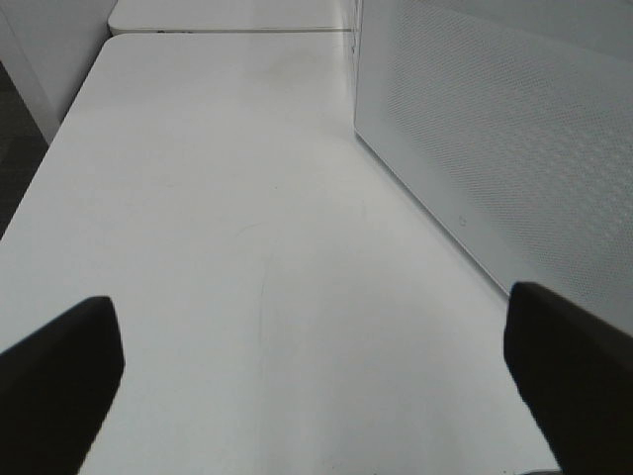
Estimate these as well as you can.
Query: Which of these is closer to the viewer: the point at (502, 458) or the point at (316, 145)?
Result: The point at (502, 458) is nearer the lens.
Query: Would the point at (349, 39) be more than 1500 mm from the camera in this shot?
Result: no
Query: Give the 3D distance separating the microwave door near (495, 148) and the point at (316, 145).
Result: I'd say 223 mm.
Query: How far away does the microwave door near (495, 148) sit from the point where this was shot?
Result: It's 346 mm away.
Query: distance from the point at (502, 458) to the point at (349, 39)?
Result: It comes to 537 mm.
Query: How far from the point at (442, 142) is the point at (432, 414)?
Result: Just about 207 mm.
